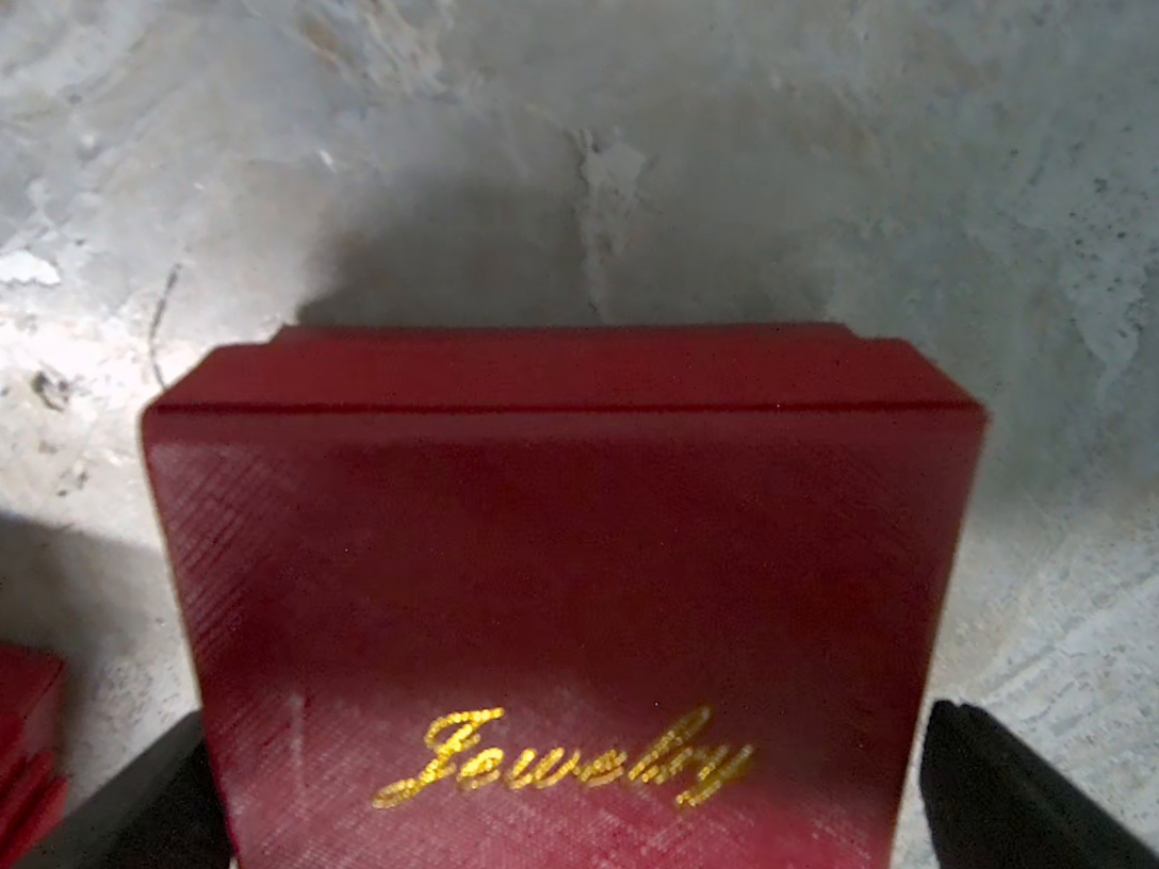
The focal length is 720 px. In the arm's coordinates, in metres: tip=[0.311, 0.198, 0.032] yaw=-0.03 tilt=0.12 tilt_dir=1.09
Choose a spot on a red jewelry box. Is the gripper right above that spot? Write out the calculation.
Red jewelry box: pixel (560, 573)
Spot straight below the gripper: (572, 752)
Gap right in the image ≈ -0.002 m
Gap up in the image ≈ 0.034 m
Image right, in the arm's axes = (cos(yaw), sin(yaw)) = (cos(-0.03), sin(-0.03)) = (1.000, -0.030)
Image up, in the arm's axes = (-sin(yaw), cos(yaw)) = (0.030, 1.000)
Move = gap right × image right + gap up × image up = -0.002 × (1.000, -0.030) + 0.034 × (0.030, 1.000) = (-0.001, 0.034) m
Target = tip + move = (0.311, 0.198) + (-0.001, 0.034) = (0.310, 0.232) m
Distance to move = √((-0.001)² + 0.034²) = 0.034 m
Lined up (within 0.02 m)? 0.034 ≥ 0.02, so no
